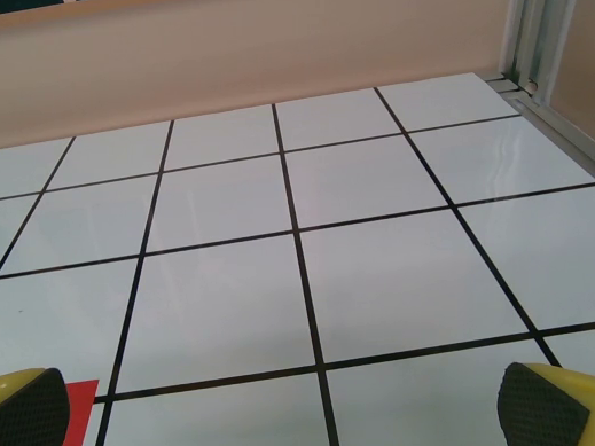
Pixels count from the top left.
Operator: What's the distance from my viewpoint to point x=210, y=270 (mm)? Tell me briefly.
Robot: The range from the camera to point x=210, y=270 is 269 millimetres.
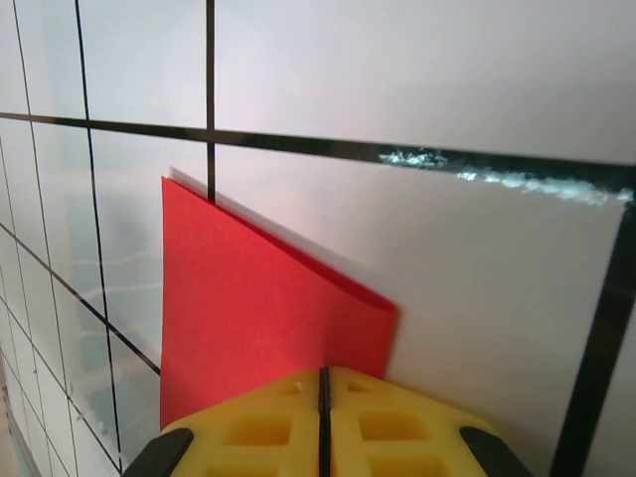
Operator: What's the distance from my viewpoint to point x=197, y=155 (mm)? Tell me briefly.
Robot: The range from the camera to point x=197, y=155 is 119 millimetres.
